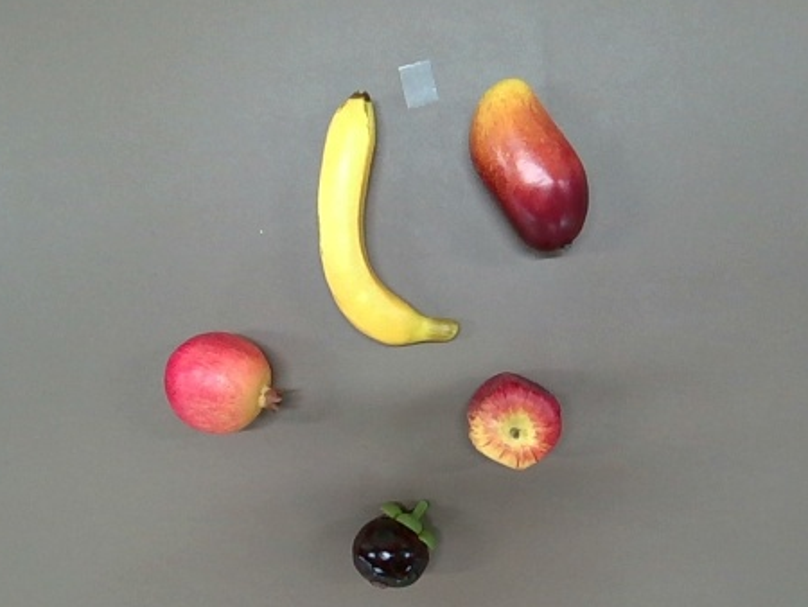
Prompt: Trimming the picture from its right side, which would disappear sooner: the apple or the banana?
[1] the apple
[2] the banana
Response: 1

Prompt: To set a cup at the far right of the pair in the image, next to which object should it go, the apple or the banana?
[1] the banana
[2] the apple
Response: 2

